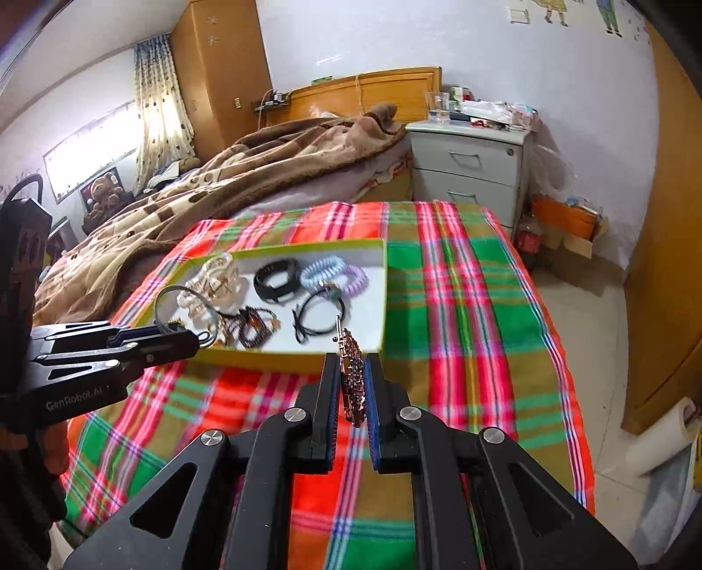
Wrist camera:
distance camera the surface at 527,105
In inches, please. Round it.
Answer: About 30 inches from the camera.
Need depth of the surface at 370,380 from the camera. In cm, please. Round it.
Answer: Around 10 centimeters.
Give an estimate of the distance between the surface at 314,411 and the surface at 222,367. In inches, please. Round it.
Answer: Roughly 7 inches.
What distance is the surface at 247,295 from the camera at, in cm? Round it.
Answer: Close to 30 centimeters.
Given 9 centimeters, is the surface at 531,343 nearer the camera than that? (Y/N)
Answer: N.
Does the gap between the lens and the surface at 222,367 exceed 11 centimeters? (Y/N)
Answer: Y.
